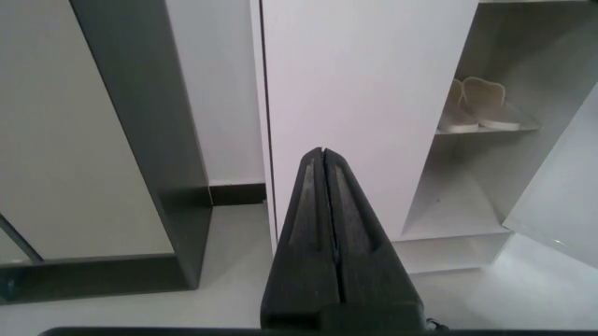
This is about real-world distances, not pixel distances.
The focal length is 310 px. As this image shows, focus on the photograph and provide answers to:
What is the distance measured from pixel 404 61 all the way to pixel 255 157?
42.9 cm

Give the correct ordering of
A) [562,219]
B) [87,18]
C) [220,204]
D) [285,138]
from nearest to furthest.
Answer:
[87,18] → [285,138] → [562,219] → [220,204]

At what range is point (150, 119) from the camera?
420mm

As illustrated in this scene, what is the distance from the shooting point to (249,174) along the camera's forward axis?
2.370 ft

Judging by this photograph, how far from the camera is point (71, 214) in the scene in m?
0.44

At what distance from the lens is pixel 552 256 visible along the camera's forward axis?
0.65 meters

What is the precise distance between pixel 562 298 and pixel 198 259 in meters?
0.71

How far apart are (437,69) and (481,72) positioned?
0.34 metres

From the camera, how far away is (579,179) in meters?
0.45

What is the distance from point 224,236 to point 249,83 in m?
0.34

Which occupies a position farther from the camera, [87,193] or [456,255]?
[456,255]

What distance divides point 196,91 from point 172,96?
84mm

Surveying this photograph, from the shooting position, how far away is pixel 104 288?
0.57 metres

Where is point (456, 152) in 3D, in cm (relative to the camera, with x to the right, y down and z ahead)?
(36.0, -4.5, 69.3)

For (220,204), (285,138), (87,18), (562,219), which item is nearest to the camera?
(87,18)

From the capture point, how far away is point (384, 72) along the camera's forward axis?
0.34 meters

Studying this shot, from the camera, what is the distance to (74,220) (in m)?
0.44

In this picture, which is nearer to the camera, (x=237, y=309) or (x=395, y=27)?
(x=395, y=27)

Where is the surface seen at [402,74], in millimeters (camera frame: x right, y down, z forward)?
(116, -110, 341)

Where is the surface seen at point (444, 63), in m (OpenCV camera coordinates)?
(0.162, -0.121, 0.337)

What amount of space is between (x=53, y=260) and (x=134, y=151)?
0.925 ft

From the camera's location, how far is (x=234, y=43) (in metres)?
0.54

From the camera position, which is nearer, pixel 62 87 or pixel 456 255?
pixel 62 87
